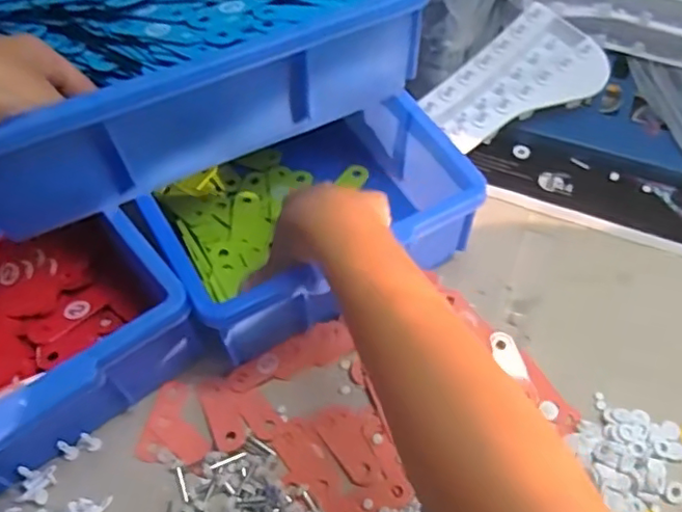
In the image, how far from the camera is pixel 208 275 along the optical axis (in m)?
0.52

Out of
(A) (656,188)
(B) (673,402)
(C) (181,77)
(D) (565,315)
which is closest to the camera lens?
(C) (181,77)

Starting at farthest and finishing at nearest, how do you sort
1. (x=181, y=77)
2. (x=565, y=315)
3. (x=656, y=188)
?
1. (x=656, y=188)
2. (x=565, y=315)
3. (x=181, y=77)

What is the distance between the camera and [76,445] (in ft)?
1.52

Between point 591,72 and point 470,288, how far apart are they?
0.26 metres

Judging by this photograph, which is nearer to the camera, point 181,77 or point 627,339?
point 181,77

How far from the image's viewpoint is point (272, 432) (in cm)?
46.5

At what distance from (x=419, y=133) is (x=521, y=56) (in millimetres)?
194

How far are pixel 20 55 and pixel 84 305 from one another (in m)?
0.20

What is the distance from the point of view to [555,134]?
2.102ft

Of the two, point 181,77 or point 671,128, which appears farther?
point 671,128

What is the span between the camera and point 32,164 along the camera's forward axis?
414 mm

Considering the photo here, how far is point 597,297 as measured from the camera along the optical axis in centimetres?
54.2

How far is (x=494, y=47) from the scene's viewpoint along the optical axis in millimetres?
634

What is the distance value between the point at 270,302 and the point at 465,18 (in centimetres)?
34.7

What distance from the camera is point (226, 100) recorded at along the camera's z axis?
0.46 meters

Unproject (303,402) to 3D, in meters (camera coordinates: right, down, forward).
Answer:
(-0.029, 0.118, 0.478)

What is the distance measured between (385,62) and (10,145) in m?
0.28

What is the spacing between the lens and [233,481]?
437 millimetres

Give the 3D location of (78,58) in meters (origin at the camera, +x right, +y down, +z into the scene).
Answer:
(-0.202, -0.150, 0.511)

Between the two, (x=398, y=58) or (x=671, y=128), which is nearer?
(x=398, y=58)

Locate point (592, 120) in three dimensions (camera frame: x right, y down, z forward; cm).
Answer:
(26.5, -14.0, 64.1)

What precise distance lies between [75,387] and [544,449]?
300 millimetres
